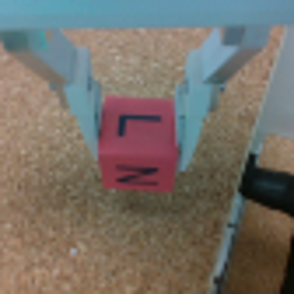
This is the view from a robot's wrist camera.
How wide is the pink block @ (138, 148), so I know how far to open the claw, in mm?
about 35mm
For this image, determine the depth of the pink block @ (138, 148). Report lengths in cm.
about 17.3cm
